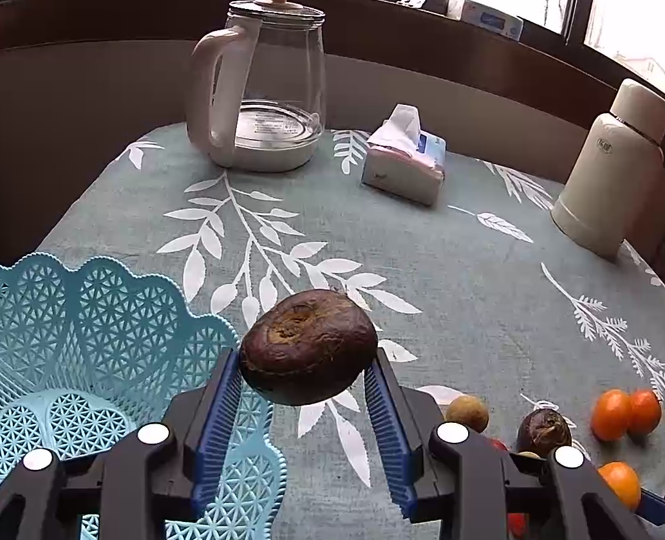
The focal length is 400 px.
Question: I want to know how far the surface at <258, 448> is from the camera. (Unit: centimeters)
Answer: Approx. 15.7cm

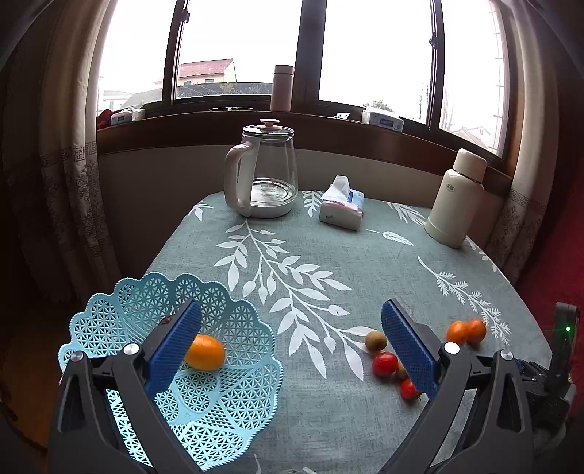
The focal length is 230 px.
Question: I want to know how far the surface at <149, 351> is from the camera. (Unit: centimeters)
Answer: Approx. 6.7cm

